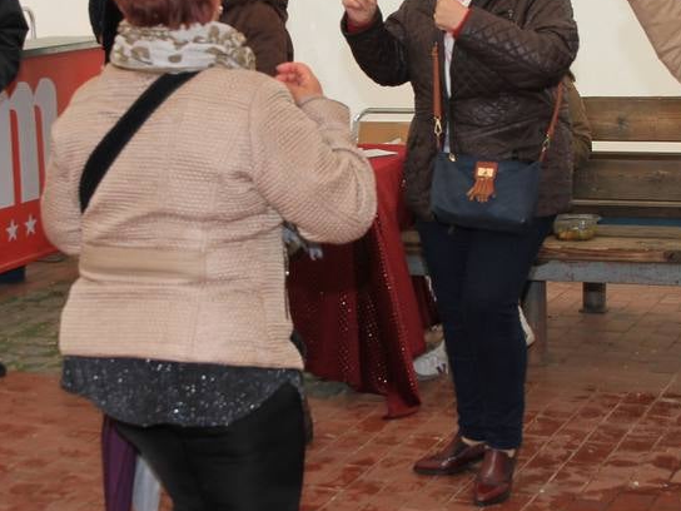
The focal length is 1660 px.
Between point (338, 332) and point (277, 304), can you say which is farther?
point (338, 332)

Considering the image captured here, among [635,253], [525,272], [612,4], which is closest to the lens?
[525,272]

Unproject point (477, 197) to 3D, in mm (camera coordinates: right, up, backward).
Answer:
(435, 184, -5259)

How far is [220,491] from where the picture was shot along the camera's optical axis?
349 centimetres

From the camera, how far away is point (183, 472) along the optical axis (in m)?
3.54

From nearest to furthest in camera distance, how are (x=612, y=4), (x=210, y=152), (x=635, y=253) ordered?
(x=210, y=152) < (x=635, y=253) < (x=612, y=4)

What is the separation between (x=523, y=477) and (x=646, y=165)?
197 cm

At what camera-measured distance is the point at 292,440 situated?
3.53 m

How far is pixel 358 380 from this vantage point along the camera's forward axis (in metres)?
6.78

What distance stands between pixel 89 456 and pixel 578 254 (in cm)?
210

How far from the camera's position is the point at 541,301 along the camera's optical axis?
7324 millimetres

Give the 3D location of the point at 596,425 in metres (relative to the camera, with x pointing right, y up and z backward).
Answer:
(0.99, -0.65, -6.37)

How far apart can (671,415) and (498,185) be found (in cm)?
168

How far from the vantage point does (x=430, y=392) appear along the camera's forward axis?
6953mm

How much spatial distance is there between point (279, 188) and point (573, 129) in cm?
371

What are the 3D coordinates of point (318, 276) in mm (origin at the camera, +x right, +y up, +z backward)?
(-88, -84, -6761)

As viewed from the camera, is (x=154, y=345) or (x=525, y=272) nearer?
(x=154, y=345)

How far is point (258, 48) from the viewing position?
5.62m

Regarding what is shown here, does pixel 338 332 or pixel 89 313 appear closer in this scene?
pixel 89 313

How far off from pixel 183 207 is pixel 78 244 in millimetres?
407

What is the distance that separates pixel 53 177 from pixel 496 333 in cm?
221

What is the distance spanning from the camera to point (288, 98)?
11.5ft

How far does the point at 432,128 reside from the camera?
553 cm
